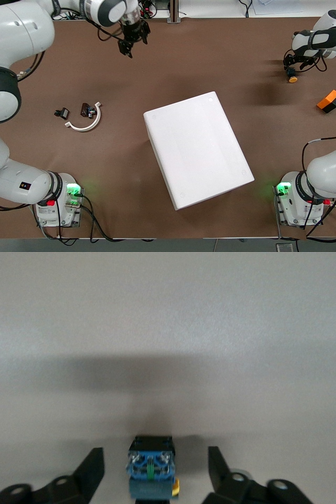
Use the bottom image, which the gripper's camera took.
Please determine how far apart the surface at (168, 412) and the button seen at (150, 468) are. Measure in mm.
44 millimetres
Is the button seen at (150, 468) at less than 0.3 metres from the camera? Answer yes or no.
yes
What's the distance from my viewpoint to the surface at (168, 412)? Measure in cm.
16.5 centimetres
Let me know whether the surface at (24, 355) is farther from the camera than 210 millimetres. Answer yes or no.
no
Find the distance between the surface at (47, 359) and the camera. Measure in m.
0.159 metres
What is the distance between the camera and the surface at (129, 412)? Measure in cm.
16.5 centimetres
